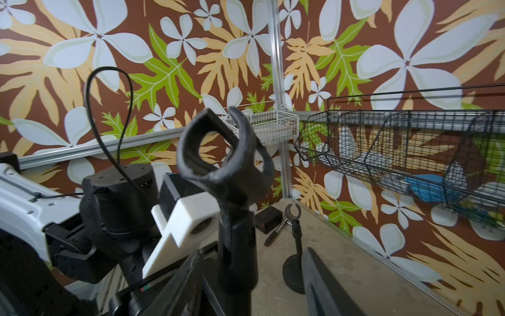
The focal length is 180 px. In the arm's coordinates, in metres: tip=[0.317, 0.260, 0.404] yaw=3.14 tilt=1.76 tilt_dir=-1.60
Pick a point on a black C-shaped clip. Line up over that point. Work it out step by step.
Black C-shaped clip: at (235, 175)
Going straight down, the gripper lands at: (252, 259)
Gap right in the image: about -0.001 m
Gap up in the image: about -0.014 m (measured parallel to the ground, though from here the point appears above the landing spot)
Image right, in the arm's axes = (cos(yaw), sin(yaw)) = (cos(3.14), sin(3.14)) = (-1.000, 0.002)
Image up, in the arm's axes = (-sin(yaw), cos(yaw)) = (-0.002, -1.000)
Move = gap right * image right + gap up * image up = -0.001 * (-1.000, 0.002) + (-0.014) * (-0.002, -1.000) = (0.001, 0.014) m
New position = tip + move = (0.317, 0.260) + (0.001, 0.014) = (0.318, 0.274) m
Length of the move = sqrt(0.001^2 + 0.014^2) = 0.014 m
Lined up before the move (within 0.02 m)? 0.014 < 0.02, so yes
